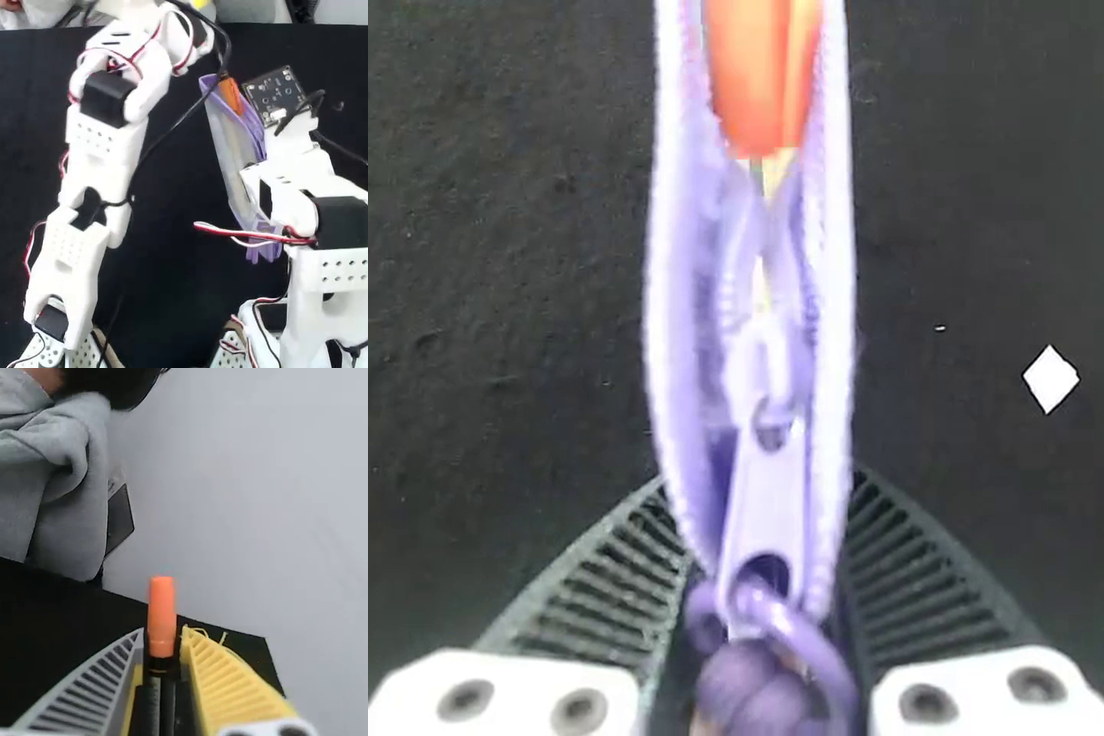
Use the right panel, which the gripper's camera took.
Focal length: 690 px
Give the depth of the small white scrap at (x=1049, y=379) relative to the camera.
around 317 millimeters
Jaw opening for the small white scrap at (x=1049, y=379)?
around 24 millimeters
